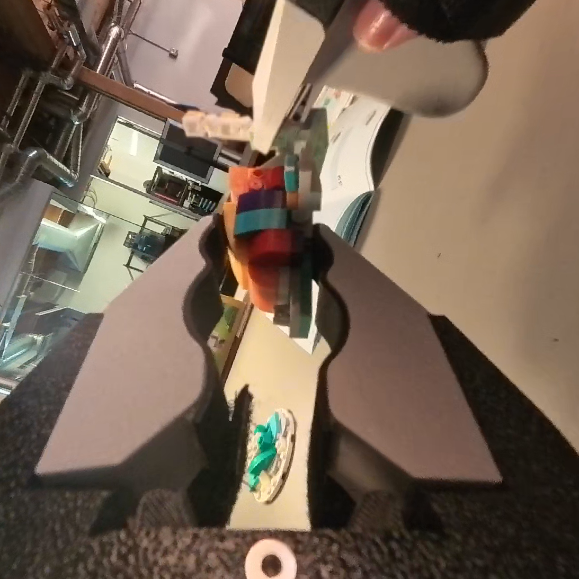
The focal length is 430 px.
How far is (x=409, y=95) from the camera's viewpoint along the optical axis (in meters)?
0.123

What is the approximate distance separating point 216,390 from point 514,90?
204 millimetres

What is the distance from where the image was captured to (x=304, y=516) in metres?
0.242

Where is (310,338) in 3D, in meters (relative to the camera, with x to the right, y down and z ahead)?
(0.014, 0.035, 0.322)

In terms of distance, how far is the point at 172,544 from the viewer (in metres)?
0.052

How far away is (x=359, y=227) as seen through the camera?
1.034 ft

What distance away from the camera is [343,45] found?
11.5 centimetres

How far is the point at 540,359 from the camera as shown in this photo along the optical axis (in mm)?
141

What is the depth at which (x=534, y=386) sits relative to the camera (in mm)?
140

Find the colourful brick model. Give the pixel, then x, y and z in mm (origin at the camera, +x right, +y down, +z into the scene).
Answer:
[266, 235], at (-7, -16, 122)

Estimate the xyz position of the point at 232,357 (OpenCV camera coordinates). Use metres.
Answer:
(-0.077, 0.088, 0.560)

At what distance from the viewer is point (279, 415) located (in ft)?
1.027
